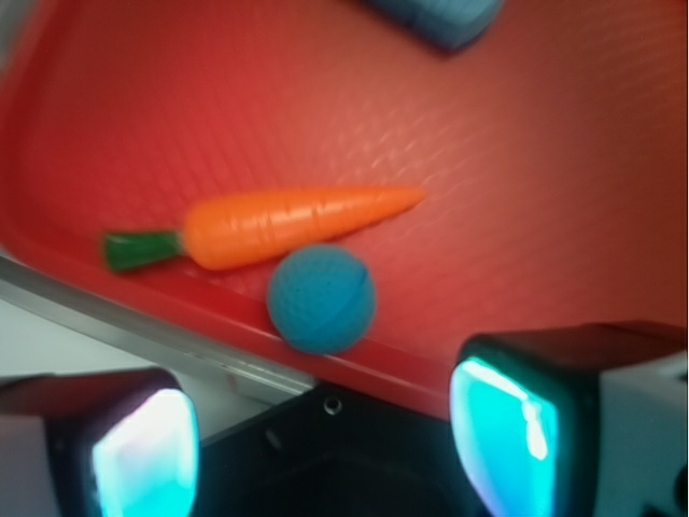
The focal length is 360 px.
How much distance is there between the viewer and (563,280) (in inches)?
6.16

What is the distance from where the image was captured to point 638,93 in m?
0.155

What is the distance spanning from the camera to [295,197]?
0.145 m

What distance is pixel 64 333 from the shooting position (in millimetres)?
156

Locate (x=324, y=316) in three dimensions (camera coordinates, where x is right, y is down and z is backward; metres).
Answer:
(-0.001, 0.019, -0.126)

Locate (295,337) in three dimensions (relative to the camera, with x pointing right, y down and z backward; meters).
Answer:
(-0.012, 0.027, -0.129)

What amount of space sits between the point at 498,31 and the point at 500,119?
0.140ft

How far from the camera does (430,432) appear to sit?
136 mm

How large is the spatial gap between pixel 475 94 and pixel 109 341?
0.200 m

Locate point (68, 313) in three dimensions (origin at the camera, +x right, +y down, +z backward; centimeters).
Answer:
(-11.8, 2.3, -15.5)

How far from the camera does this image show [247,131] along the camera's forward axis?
158 millimetres

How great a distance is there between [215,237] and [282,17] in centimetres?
10.8

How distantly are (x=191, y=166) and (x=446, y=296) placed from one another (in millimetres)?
128

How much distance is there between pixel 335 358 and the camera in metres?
0.140

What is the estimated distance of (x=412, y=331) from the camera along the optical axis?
6.16 inches

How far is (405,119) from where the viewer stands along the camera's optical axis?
0.158 meters

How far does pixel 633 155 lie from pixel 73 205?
0.864 ft

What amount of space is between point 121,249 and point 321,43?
12.5 centimetres
